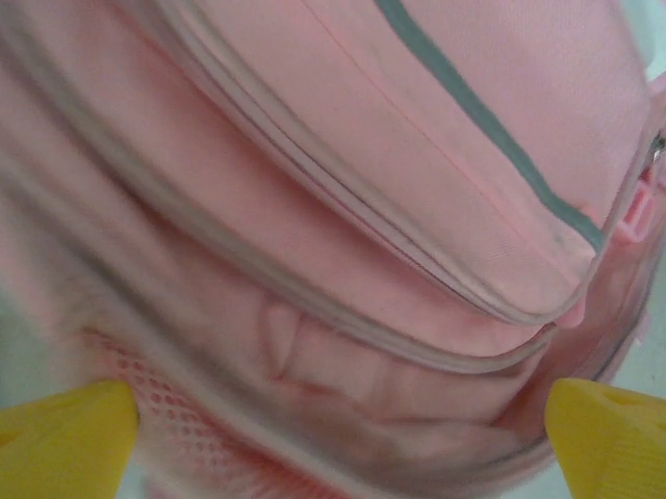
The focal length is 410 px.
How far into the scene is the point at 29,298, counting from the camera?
That's 9.7 centimetres.
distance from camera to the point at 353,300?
The depth is 14.4 centimetres.
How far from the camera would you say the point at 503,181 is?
It's 14.8 centimetres away.
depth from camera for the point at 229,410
It's 10.8 centimetres away.
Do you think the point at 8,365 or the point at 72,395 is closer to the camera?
It looks like the point at 72,395 is nearer.
